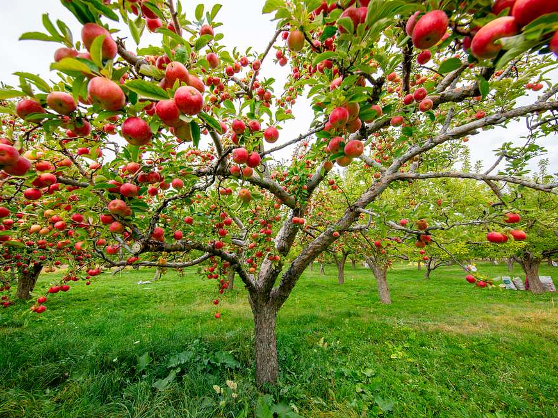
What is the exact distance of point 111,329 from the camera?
669 cm

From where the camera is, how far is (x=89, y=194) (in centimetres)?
173

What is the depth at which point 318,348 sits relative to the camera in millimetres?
5987

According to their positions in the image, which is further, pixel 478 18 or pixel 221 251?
pixel 221 251

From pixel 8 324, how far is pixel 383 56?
38.3 feet

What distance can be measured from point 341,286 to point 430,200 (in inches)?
526

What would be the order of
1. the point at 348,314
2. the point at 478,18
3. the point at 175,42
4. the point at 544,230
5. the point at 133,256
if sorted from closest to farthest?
1. the point at 478,18
2. the point at 175,42
3. the point at 133,256
4. the point at 348,314
5. the point at 544,230

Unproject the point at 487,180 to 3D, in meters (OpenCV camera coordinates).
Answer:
(2.38, -0.33, 2.82)

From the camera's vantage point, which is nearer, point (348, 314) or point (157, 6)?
point (157, 6)

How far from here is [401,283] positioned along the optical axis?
18.2 m

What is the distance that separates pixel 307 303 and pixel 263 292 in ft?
25.2

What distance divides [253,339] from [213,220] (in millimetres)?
4036

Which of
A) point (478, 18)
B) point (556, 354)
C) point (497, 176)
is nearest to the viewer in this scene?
point (478, 18)

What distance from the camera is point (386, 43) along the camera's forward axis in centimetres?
225

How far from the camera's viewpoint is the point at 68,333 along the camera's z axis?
609 centimetres

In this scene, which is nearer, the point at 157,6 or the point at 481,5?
the point at 481,5

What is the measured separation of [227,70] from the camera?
279 centimetres

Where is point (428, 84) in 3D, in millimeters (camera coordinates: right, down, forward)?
(1186, -995, 1934)

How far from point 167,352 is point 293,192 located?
4656 mm

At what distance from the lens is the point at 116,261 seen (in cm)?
266

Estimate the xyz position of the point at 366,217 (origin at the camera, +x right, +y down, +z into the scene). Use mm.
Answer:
(2023, 212, 5542)

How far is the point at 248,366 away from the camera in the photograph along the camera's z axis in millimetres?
4926

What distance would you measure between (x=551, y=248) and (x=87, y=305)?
26.8 m
